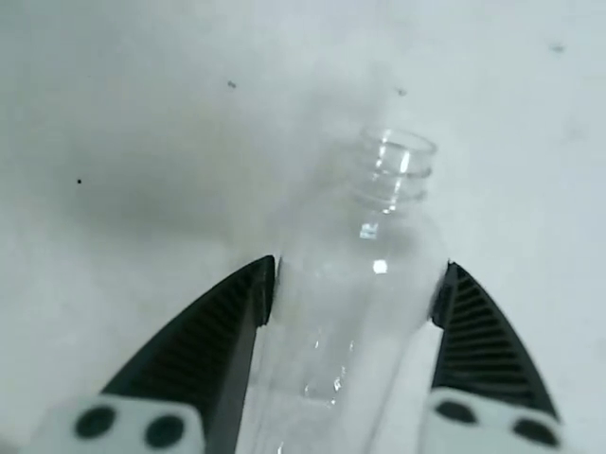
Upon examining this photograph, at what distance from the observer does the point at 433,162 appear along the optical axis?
0.436 feet

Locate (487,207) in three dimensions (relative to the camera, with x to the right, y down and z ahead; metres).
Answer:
(0.057, -0.006, 0.138)

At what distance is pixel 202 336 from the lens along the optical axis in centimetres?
10.0

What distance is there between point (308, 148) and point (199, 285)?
0.203 ft

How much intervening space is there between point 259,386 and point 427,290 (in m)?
0.07

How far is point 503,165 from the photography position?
133 mm

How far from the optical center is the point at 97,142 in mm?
134

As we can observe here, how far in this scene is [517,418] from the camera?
2.90 inches

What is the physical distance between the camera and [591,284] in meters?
0.15

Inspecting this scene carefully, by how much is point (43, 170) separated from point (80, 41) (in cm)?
4.3

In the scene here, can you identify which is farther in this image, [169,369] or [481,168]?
[481,168]

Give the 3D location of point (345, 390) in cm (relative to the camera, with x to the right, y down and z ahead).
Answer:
(1.3, 6.3, 16.5)

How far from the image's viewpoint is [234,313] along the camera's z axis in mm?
110

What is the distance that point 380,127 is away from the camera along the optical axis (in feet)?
0.42

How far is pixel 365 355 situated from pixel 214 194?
0.263ft

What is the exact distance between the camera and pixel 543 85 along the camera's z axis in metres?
0.12

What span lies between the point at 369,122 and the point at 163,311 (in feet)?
0.32

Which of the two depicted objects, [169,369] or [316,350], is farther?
[316,350]

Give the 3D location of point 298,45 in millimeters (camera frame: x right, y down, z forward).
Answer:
(-4, -51, 121)

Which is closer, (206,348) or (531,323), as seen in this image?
(206,348)

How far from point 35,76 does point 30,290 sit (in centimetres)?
7.7
